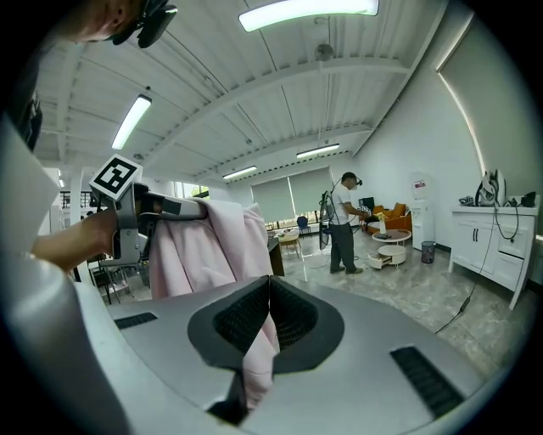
<question>Given the surface at (299,208) and the surface at (260,136), return the one farther from the camera. Reply in plain English.</question>
<answer>For the surface at (299,208) versus the surface at (260,136), the deeper object is the surface at (299,208).</answer>
<question>What's the camera depth reading for the surface at (175,129)? [feet] Round it. Reply in plain English.</question>
<answer>The distance between the lens and the surface at (175,129) is 6 feet.</answer>
<question>For my depth test, please say which of the surface at (285,225) and the surface at (360,109) is the farther object. Reply in plain English.</question>
<answer>Of the surface at (285,225) and the surface at (360,109), the one farther from the camera is the surface at (285,225).</answer>
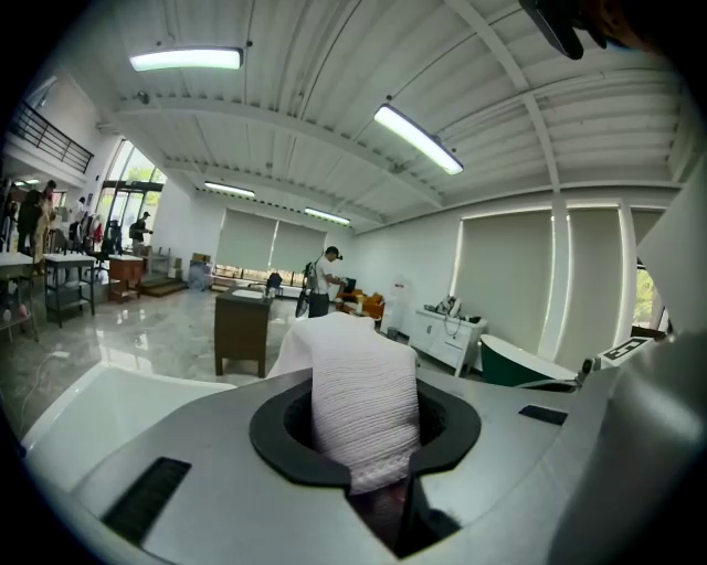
<question>Given the surface at (268,182) and the surface at (506,362), return the one farther from the camera. Reply in plain English.</question>
<answer>For the surface at (268,182) versus the surface at (506,362), the deeper object is the surface at (268,182).</answer>
<question>What's the camera depth reading for the surface at (426,156)? [feet] Round it. Reply in plain English.</question>
<answer>The distance between the lens and the surface at (426,156) is 6 feet.</answer>
<question>For my depth test, please say which of the surface at (288,210) and the surface at (305,151) is the farther object. Reply in plain English.</question>
<answer>Of the surface at (288,210) and the surface at (305,151), the one farther from the camera is the surface at (288,210).</answer>
